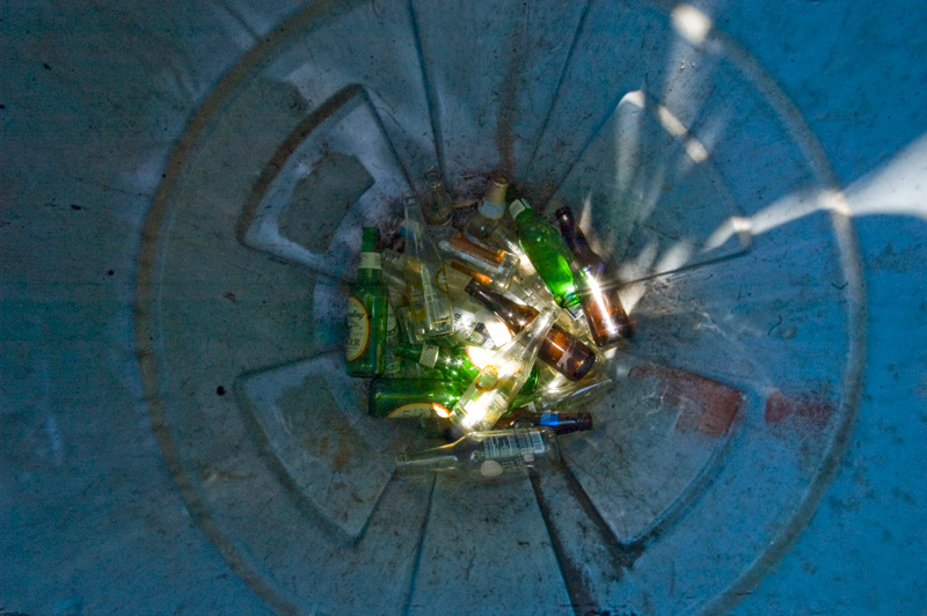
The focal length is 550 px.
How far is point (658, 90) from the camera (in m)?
0.765
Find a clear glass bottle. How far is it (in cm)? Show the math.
Location: (487, 454)
Edge pixels: (396, 463), (556, 446)
Apparent size = √((556 - 396)² + (463 - 446)²) = 161 px
Physical size ≈ 22.7 cm
Depth = focal length × physical size / apparent size = 550 × 22.7 / 161 = 77.5 cm
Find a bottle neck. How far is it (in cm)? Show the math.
Location: (502, 306)
Edge pixels: (467, 285), (530, 321)
Apparent size = √((530 - 467)² + (321 - 285)²) = 73 px
Physical size ≈ 11.0 cm
Depth = focal length × physical size / apparent size = 550 × 11.0 / 73 = 82.9 cm
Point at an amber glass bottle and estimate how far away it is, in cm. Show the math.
Location: (595, 286)
Edge pixels: (562, 207), (618, 341)
Apparent size = √((618 - 562)² + (341 - 207)²) = 145 px
Physical size ≈ 21.9 cm
Depth = focal length × physical size / apparent size = 550 × 21.9 / 145 = 83.1 cm
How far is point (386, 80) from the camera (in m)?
0.791
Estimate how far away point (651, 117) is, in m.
0.776
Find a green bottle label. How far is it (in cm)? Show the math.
Location: (357, 329)
Edge pixels: (356, 359), (357, 299)
Apparent size = √((357 - 356)² + (359 - 299)²) = 60 px
Physical size ≈ 8.5 cm
Depth = focal length × physical size / apparent size = 550 × 8.5 / 60 = 77.9 cm
